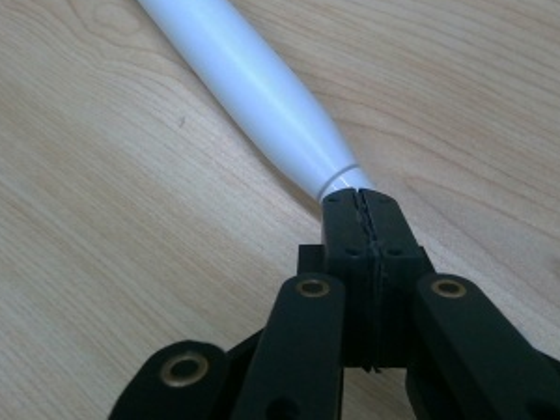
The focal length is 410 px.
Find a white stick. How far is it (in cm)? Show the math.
Position in the image: (245, 64)
Opposite edges: (219, 100), (274, 53)
Size in the image = √((274 - 219)² + (100 - 53)²) = 72 px
Real size ≈ 2.4 cm
Distance from the camera = focal length × real size / size in the image = 410 × 2.4 / 72 = 13.7 cm
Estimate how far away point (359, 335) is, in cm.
7.8
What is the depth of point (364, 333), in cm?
7.8
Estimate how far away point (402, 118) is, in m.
0.138
